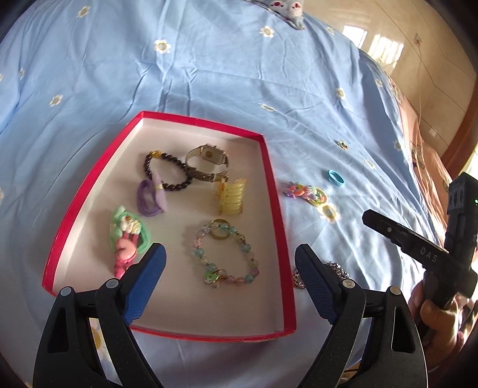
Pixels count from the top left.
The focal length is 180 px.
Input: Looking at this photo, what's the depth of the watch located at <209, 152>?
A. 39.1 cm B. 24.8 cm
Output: B. 24.8 cm
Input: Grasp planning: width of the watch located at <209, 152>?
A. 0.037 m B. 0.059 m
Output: B. 0.059 m
